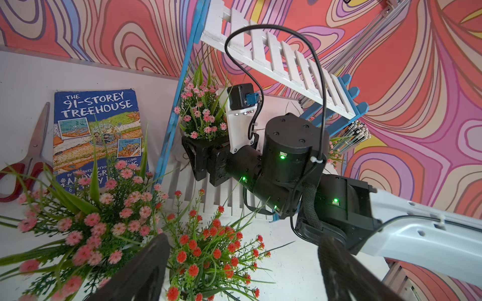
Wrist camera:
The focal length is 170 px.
Ignoring left-right and up-down, how far ahead of the fingers along the tool axis is the blue book located at [97, 125], in millimetres? Format: JSON
Answer: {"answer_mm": 241}
Is the blue book located at [97, 125] found on the right side of the jaws from the camera's view? Format: JSON
Answer: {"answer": false}
